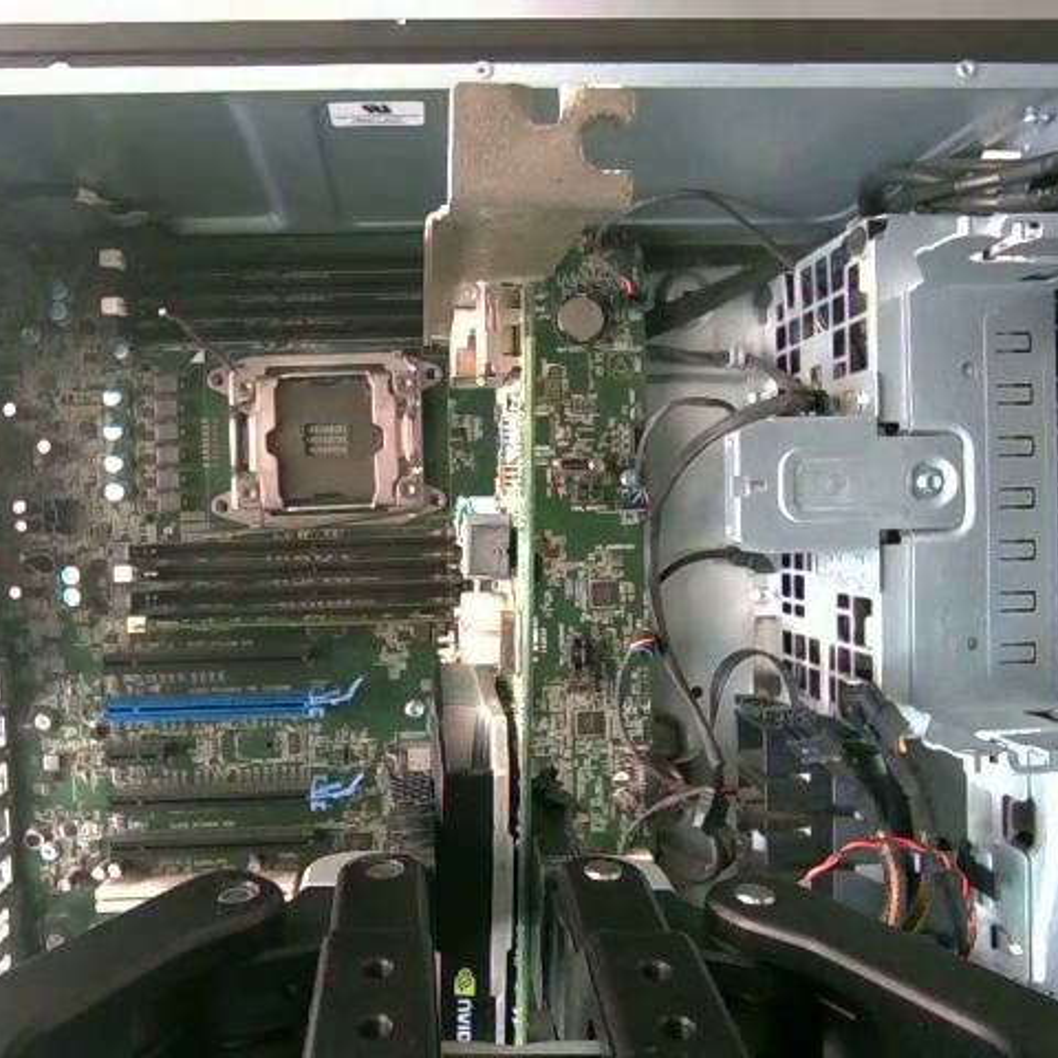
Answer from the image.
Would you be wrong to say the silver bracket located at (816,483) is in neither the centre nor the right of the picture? Yes.
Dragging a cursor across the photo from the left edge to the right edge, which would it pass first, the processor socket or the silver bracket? The processor socket.
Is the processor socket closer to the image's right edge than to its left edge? No.
